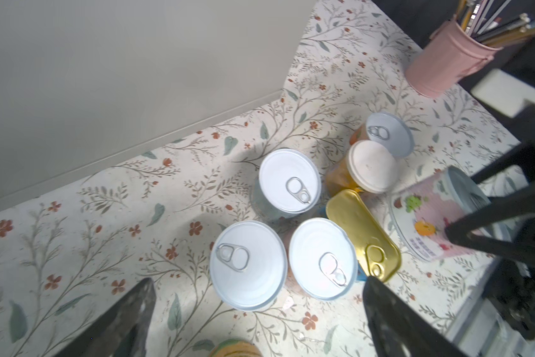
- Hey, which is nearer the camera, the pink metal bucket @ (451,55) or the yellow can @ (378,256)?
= yellow can
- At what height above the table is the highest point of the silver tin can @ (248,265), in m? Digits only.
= 0.06
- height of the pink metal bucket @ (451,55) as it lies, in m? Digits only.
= 0.11
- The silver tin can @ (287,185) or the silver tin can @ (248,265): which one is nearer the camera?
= silver tin can @ (248,265)
